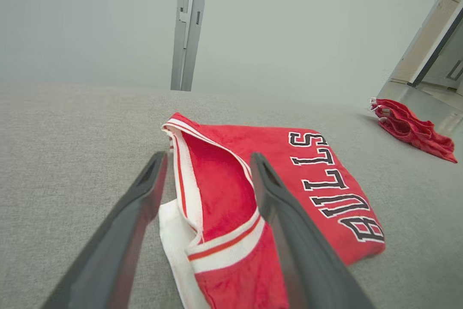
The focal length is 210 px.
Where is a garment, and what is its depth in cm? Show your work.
Position in the image: (413, 130)
Edge pixels: (406, 142), (420, 120)
Size in the image = √((420 − 406)² + (142 − 120)²) = 26 px
Real size ≈ 5.1 cm
Distance = focal length × real size / size in the image = 210 × 5.1 / 26 = 41.2 cm
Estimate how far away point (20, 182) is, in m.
0.197
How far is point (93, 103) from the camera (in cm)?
33.4
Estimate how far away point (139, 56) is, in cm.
67.1
